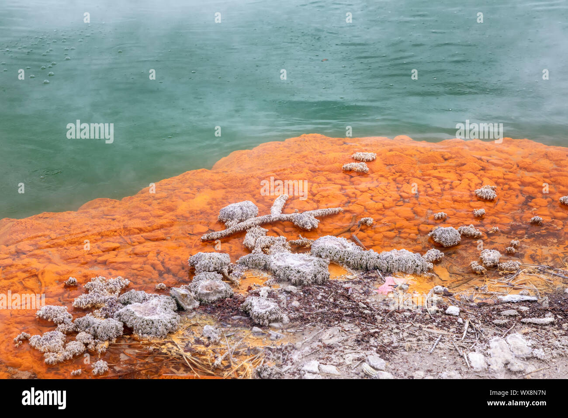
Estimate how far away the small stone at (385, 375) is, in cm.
383.8
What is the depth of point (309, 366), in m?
3.98
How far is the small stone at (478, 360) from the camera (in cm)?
399.8
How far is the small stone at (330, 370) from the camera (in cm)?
394.1
